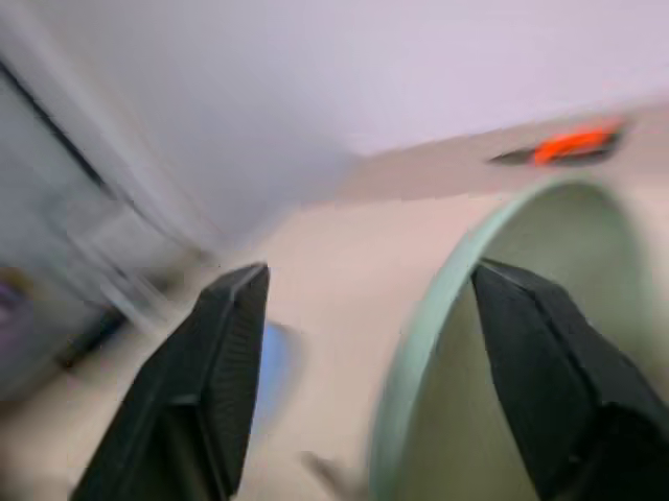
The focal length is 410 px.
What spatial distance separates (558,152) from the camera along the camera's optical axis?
48.6cm

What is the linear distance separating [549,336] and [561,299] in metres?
0.010

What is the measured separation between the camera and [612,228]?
140 mm

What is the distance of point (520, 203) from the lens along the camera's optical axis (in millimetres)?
113

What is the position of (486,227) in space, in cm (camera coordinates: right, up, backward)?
(4.0, 0.6, -10.6)

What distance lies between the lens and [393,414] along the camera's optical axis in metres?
0.089

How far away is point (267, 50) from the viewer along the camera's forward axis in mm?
832

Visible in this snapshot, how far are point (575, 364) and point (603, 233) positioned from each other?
3.86 inches

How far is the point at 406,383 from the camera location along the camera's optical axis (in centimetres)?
9.1

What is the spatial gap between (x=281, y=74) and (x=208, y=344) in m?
0.877

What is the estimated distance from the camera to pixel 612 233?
0.461 ft

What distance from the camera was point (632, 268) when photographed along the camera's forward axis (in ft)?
0.490

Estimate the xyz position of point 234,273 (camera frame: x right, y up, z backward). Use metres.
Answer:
(-0.021, -0.005, -0.093)

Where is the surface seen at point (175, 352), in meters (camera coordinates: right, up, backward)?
(-0.025, -0.016, -0.066)

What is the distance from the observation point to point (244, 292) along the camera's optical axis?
82mm
